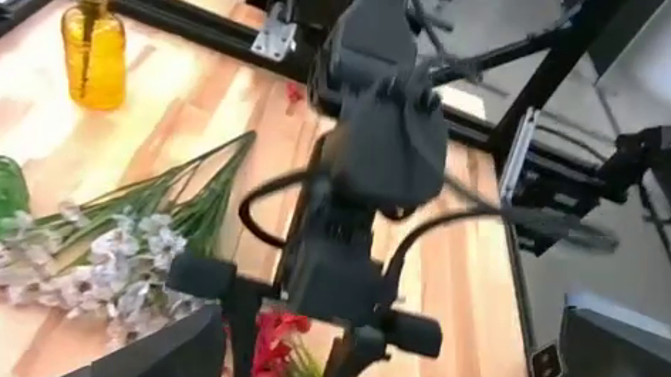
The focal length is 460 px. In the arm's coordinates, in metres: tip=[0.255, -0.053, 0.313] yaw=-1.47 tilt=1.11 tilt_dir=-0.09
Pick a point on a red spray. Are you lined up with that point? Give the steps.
Red spray: pixel (270, 347)
Spot straight below the gripper: below the image
Offset right in the image ≈ 0.019 m
Offset up in the image ≈ 0.149 m
Image right, in the arm's axes = (cos(yaw), sin(yaw)) = (cos(-1.47), sin(-1.47)) = (0.101, -0.995)
Image up, in the arm's axes = (-sin(yaw), cos(yaw)) = (0.995, 0.101)
Move = offset right × image right + offset up × image up = 0.019 × (0.101, -0.995) + 0.149 × (0.995, 0.101) = (0.150, -0.004) m
Target = tip + move = (0.255, -0.053) + (0.150, -0.004) = (0.405, -0.057) m
Length of the move = √(0.150² + (-0.004)²) = 0.150 m
Lined up (within 0.02 m)? 0.150 ≥ 0.02, so no
